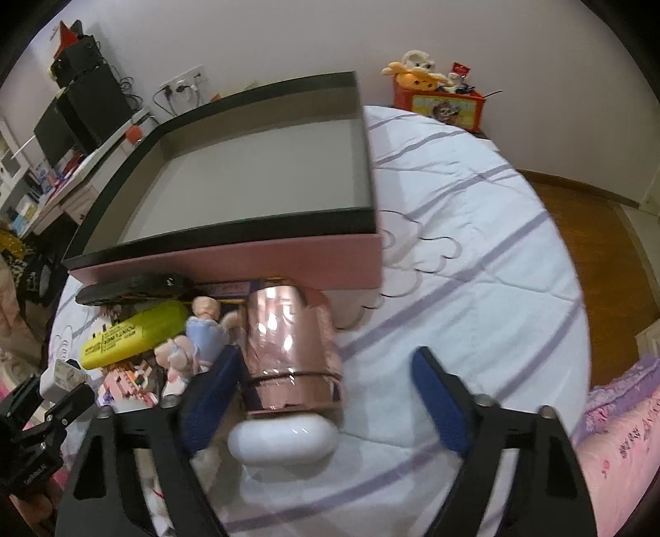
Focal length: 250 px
### Depth to the spot at column 513, row 339, please.
1: 24.8 cm 2: 11.0 cm 3: 16.5 cm
2: 11.0 cm

### Give the depth of the spot at column 504, row 309 relative to the camera.
1: 11.9 cm 2: 5.9 cm 3: 2.9 cm
1: 11.9 cm

### Would the spot at column 474, row 382 be farther from the viewpoint than the spot at column 255, row 277?
1: No 2: Yes
1: No

### I'd like the distance from the camera to the spot at column 460, row 342.
1: 11.7 cm 2: 17.8 cm
1: 11.7 cm

### Compute the depth of the spot at column 232, row 490 in camera coordinates.
1: 15.4 cm 2: 9.5 cm
2: 9.5 cm

### Tell me how far it is between the spot at column 504, row 309 and the spot at column 255, row 277.
1: 1.8 cm 2: 7.1 cm 3: 3.6 cm 4: 14.3 cm
4: 14.3 cm

### So how far away from us is the spot at column 421, row 352 in this picture?
1: 10.3 cm 2: 105.1 cm 3: 48.4 cm 4: 22.3 cm
1: 10.3 cm

### What's the spatial distance between the spot at column 232, row 490 and the spot at column 474, row 382?
1: 25.8 cm 2: 13.8 cm
2: 13.8 cm

